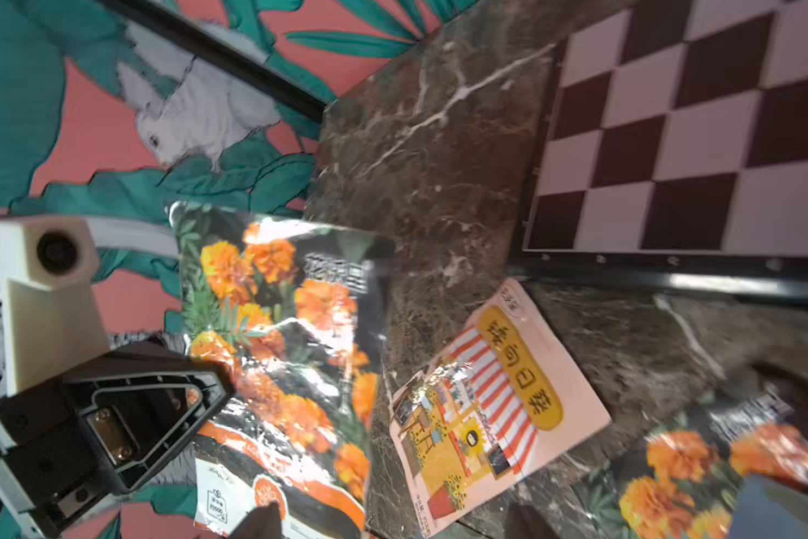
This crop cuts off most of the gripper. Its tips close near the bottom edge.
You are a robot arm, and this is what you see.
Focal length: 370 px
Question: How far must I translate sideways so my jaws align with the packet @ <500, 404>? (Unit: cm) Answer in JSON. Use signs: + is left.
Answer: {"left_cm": -7.7}

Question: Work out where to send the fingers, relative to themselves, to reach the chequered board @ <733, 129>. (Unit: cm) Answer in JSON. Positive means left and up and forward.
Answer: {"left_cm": -14.4, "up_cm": 8.4, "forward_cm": 10.9}

